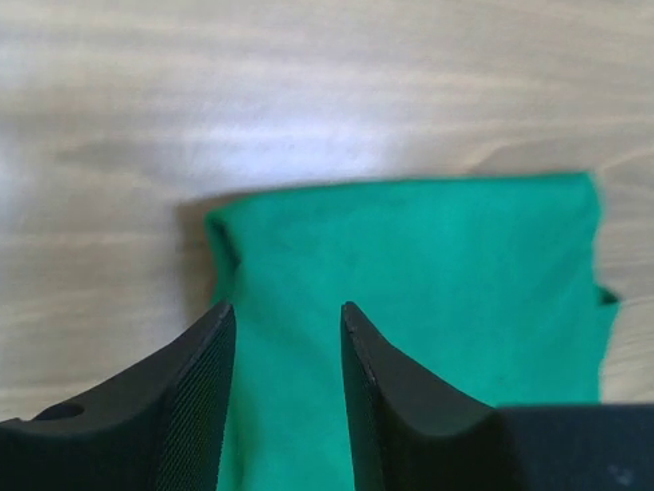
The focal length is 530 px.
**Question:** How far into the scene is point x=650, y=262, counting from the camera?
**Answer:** About 35.7 centimetres.

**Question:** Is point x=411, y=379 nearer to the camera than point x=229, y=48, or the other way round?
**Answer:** Point x=411, y=379.

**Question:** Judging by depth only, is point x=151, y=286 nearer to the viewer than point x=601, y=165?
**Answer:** Yes.

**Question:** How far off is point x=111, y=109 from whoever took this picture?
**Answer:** About 18.6 centimetres.

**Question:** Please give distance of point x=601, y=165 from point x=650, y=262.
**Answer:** About 9.0 centimetres.

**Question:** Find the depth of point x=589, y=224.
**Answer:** About 29.9 centimetres.

